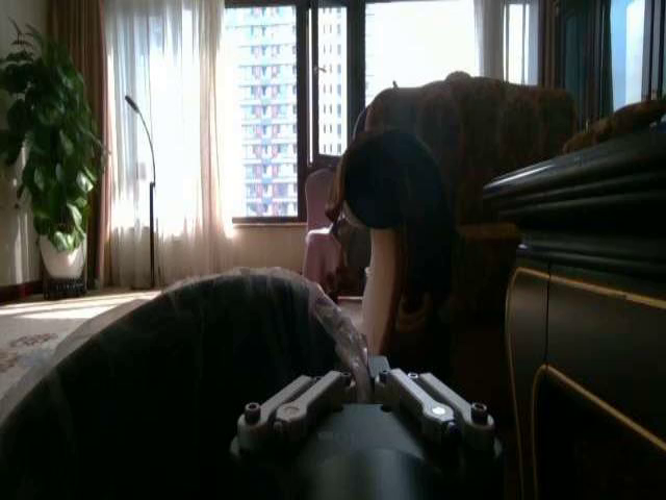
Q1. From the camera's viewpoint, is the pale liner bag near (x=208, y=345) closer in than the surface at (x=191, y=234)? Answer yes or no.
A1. Yes

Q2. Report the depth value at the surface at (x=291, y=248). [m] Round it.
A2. 3.5 meters

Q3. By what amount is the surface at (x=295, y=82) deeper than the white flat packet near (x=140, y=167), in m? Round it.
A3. White flat packet not found

